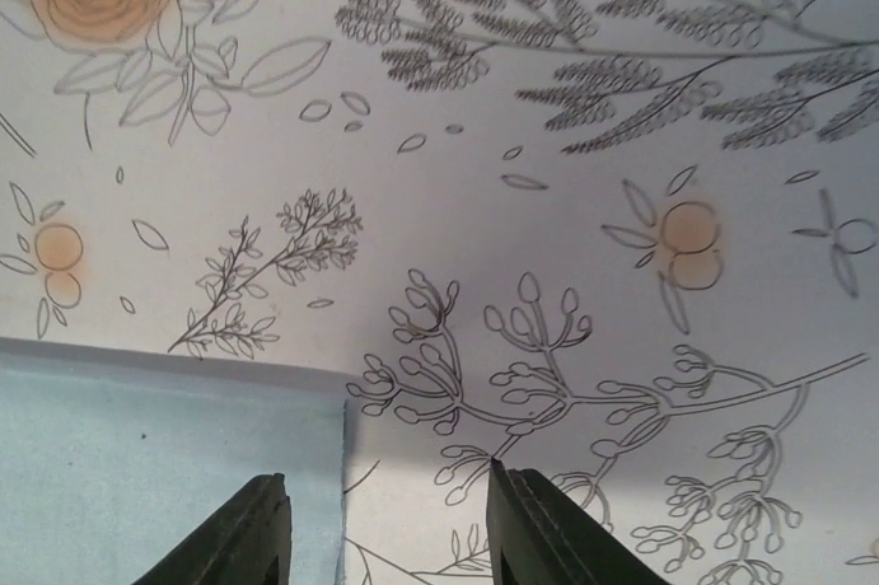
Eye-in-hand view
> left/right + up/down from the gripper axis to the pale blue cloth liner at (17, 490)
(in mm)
Left 100 millimeters, down 31 millimeters.
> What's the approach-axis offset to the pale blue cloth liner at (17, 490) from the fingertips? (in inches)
1.3 inches.
